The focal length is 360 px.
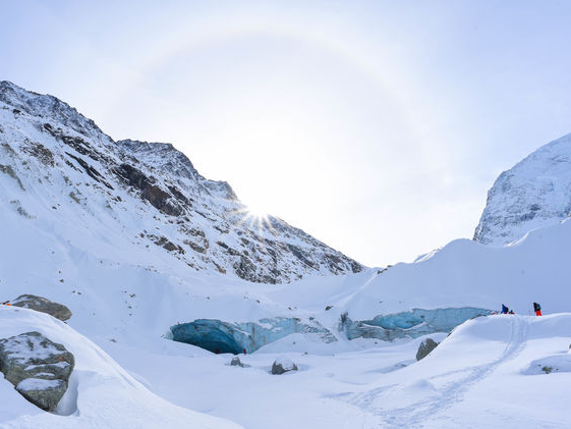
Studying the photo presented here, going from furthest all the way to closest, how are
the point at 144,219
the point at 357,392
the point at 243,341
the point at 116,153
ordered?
the point at 116,153 > the point at 144,219 > the point at 243,341 > the point at 357,392

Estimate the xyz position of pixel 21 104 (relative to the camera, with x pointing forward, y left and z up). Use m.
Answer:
(72.63, 53.31, 22.22)

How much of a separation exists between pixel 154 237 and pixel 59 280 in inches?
722

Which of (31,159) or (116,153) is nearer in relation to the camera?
(31,159)

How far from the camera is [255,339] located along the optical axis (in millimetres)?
27815

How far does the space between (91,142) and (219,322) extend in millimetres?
48728

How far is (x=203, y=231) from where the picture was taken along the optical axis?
5502cm

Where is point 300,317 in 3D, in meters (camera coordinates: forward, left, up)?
(29.76, -1.26, -8.53)

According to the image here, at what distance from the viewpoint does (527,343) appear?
13730 millimetres

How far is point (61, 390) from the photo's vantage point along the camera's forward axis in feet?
18.7

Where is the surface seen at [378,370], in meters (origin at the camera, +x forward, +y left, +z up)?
(16.74, -4.32, -7.27)

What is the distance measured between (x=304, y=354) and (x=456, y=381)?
51.5ft

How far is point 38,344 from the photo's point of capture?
6372 millimetres

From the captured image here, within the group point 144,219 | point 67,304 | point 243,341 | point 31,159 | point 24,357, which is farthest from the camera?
point 144,219

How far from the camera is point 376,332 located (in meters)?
29.8

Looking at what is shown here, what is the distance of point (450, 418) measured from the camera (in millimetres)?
7753

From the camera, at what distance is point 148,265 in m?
30.7

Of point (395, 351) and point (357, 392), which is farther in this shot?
point (395, 351)

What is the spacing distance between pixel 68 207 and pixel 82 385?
3315 cm

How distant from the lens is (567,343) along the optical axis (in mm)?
12082

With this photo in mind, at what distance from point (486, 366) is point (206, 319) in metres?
19.8

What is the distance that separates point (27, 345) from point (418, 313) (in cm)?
2814

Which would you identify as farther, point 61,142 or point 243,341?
point 61,142
